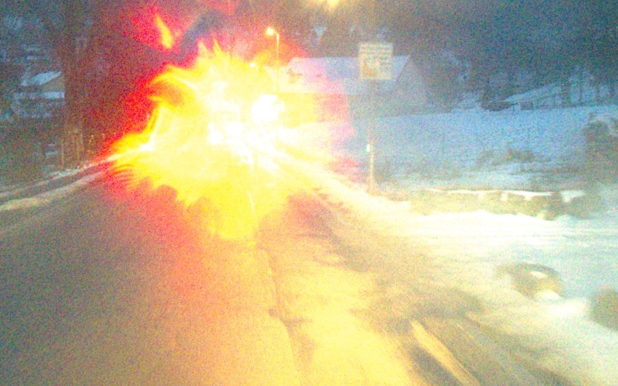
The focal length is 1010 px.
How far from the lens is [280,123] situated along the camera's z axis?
72.3 metres

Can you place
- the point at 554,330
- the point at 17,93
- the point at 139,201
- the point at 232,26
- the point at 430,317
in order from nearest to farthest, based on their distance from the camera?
the point at 554,330 → the point at 430,317 → the point at 139,201 → the point at 17,93 → the point at 232,26

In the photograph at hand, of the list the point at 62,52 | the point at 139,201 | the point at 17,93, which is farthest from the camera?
the point at 62,52

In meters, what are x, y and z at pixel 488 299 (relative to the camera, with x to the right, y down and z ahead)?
(1.53, 0.86, 8.82)

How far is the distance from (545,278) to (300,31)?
6420 centimetres

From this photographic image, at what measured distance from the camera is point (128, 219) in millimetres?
16319

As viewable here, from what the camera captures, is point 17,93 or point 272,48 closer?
point 17,93

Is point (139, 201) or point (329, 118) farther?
point (329, 118)

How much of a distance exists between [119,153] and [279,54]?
1882 cm

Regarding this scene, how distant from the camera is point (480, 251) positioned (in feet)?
38.6

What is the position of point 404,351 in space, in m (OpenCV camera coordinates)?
(0.65, 1.02, 7.04)

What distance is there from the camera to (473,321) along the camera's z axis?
7.93 m

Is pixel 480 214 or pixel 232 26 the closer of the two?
pixel 480 214

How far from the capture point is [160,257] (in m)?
11.3

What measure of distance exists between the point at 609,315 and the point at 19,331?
4.27 m

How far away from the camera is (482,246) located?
1220 centimetres

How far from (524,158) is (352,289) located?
26339mm

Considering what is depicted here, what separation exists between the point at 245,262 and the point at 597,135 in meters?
16.3

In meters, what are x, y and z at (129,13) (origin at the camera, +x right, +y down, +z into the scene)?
(-8.27, -7.85, 45.85)

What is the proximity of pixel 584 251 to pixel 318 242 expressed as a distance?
334cm

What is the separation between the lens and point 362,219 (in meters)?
16.1

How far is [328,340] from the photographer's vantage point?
291 inches

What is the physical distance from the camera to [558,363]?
6609 millimetres
